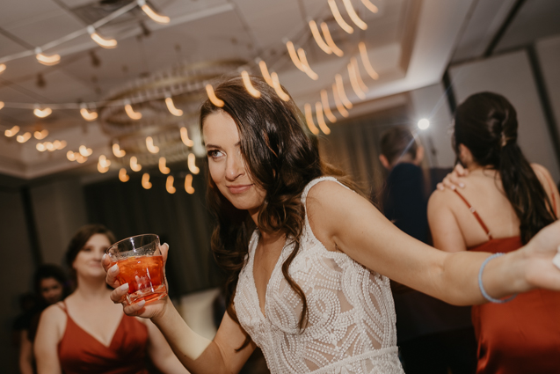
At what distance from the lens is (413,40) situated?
4845 mm

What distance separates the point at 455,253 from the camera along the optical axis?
2.77 ft

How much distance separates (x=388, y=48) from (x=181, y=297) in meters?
4.15

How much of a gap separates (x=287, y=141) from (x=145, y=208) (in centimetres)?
696

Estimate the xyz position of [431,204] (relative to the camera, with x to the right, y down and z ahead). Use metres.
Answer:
(0.60, 0.07, 1.83)

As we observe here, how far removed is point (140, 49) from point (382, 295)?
13.6ft

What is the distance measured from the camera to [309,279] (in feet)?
3.68

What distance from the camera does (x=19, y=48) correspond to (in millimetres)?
4207

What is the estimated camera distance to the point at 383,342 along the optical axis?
1142mm

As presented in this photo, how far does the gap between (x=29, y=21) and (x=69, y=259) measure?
2254 millimetres

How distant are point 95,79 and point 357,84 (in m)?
2.95

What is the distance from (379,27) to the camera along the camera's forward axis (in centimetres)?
513

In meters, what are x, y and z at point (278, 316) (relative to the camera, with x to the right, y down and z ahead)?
(0.00, 0.32, 1.15)

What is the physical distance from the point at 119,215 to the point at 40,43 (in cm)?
409

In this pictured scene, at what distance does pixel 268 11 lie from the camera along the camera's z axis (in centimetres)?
430

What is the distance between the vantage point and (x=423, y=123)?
207 centimetres

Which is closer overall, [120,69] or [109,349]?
[109,349]

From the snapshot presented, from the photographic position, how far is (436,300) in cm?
201

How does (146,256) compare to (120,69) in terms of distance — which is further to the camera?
(120,69)

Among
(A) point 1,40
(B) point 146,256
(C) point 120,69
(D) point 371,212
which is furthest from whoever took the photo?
(C) point 120,69

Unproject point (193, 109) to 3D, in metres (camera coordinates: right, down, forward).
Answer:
(-1.14, -1.03, 6.30)

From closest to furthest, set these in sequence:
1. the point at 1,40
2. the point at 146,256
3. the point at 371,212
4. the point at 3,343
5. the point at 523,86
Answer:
the point at 371,212 → the point at 146,256 → the point at 523,86 → the point at 1,40 → the point at 3,343

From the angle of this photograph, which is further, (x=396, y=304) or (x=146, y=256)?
(x=396, y=304)
